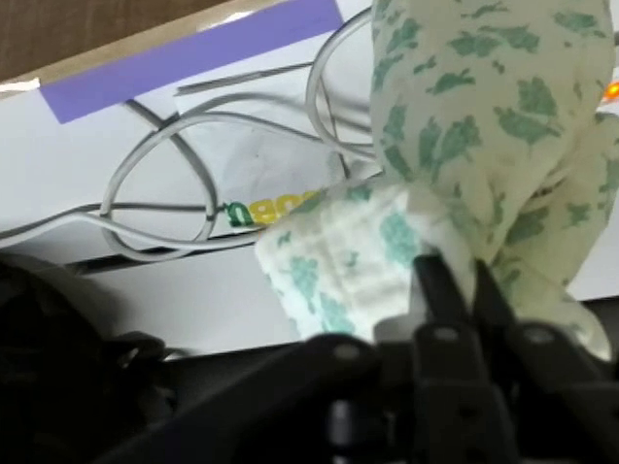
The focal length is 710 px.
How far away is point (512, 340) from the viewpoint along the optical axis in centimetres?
12.8

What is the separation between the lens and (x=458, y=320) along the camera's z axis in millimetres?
135

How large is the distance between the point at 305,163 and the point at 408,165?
0.443m

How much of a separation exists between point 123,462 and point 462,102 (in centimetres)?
13.1

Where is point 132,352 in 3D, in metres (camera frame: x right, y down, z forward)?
(-0.208, 0.143, 0.847)

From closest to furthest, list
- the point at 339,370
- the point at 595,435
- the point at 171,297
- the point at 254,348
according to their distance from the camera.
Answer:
1. the point at 595,435
2. the point at 339,370
3. the point at 171,297
4. the point at 254,348

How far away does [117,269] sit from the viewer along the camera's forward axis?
76.0 centimetres

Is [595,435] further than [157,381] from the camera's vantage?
No

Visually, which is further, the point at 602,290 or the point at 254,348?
the point at 254,348

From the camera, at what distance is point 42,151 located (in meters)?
0.659

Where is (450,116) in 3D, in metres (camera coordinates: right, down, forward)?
(0.037, -0.030, 0.186)

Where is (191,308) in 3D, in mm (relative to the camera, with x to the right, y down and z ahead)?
(-130, 84, 793)

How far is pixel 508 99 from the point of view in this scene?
0.190 m

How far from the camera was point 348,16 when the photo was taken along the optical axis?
0.550 meters

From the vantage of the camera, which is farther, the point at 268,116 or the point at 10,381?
the point at 10,381

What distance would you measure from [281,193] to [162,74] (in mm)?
149

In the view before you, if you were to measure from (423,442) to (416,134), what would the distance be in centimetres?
11.3

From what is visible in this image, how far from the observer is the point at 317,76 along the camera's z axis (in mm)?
577

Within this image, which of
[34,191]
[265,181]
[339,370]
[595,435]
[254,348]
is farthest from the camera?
[254,348]

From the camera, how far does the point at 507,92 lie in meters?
0.192

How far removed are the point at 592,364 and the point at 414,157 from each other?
0.084 metres

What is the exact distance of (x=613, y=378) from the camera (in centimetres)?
12.0

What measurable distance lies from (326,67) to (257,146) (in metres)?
0.095
